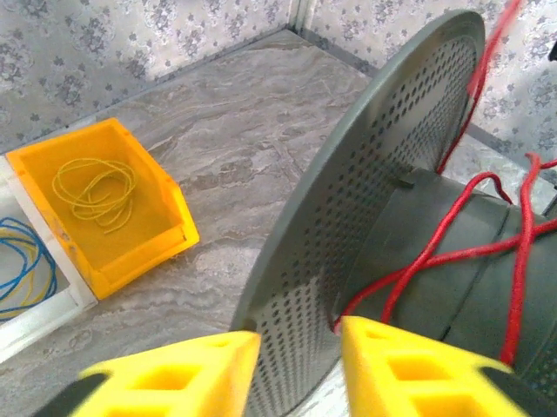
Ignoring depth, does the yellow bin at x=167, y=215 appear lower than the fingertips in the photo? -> No.
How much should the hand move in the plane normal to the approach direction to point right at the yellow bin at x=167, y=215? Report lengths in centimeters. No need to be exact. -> Shift 15cm to the left and 11cm down.
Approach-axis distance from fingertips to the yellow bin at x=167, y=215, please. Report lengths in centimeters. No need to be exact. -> Roughly 30cm.
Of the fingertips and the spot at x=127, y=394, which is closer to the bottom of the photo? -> The spot at x=127, y=394 is nearer the bottom of the photo than the fingertips.
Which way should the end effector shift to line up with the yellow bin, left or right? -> Left, as far as I can tell.
